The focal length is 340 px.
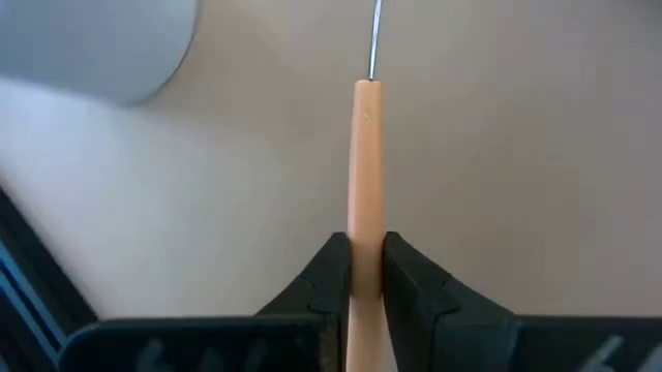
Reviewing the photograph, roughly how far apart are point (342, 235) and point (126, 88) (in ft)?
0.448

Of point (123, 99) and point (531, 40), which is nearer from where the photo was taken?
point (531, 40)

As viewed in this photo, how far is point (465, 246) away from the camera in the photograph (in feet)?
0.455

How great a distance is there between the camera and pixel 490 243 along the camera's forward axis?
0.444 feet

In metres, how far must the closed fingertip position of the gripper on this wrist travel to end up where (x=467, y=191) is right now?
0.056

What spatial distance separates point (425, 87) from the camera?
140mm

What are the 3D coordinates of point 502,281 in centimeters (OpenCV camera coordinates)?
(6.8, 3.7, 13.5)

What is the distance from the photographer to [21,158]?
0.749ft

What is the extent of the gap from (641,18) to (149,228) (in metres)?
0.244

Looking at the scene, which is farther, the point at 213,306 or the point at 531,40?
the point at 213,306

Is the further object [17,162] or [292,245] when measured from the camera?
[17,162]

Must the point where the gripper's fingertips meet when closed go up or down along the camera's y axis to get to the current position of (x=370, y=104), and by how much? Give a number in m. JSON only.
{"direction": "up", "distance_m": 0.047}

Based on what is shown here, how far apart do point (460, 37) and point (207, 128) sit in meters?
0.129

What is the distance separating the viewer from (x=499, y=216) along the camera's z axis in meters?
0.134

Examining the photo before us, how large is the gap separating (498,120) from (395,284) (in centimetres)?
8.6

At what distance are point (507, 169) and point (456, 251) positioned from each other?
0.127ft

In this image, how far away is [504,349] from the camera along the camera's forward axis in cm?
4.1

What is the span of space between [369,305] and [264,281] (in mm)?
89

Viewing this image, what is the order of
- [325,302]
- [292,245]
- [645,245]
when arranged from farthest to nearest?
[292,245] > [645,245] > [325,302]

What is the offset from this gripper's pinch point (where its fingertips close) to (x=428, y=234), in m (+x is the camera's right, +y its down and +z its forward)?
(0.031, 0.000, 0.034)

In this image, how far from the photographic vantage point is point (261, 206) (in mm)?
169

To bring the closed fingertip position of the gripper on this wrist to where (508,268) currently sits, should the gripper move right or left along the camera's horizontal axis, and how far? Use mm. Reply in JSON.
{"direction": "right", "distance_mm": 60}

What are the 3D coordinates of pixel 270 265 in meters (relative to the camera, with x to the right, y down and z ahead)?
(-0.032, 0.038, 0.170)

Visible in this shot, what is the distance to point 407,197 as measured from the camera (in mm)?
145

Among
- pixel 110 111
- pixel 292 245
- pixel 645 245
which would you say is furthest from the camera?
pixel 110 111

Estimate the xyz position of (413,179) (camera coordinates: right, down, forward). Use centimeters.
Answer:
(3.4, -0.4, 14.4)

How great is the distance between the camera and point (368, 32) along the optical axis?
0.147 meters
